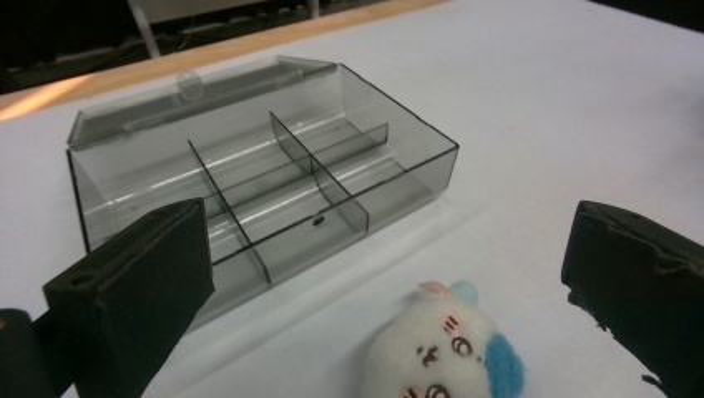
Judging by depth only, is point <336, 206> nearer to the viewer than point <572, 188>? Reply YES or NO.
YES
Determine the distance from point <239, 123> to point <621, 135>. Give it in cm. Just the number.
29.2
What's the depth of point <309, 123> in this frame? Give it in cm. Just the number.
28.3
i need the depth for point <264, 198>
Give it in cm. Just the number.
22.0
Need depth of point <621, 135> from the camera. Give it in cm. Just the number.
28.2
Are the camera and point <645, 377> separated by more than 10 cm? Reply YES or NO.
YES
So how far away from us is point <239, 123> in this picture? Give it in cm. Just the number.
25.2
